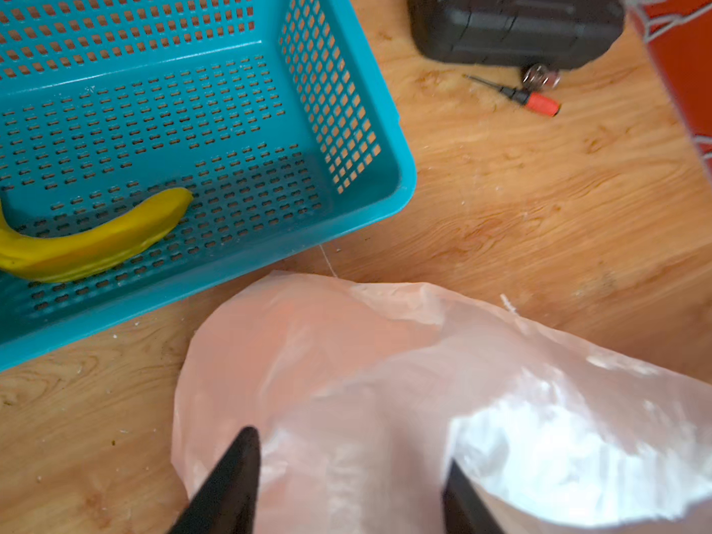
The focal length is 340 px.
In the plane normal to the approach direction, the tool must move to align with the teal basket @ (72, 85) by 23.5 centimetres to the left and 7.4 centimetres up.
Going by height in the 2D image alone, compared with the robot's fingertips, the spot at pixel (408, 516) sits lower.
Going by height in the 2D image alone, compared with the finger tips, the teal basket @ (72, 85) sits higher.
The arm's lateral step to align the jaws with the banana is 19.8 centimetres to the left.
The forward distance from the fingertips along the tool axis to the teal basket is 28.1 centimetres.
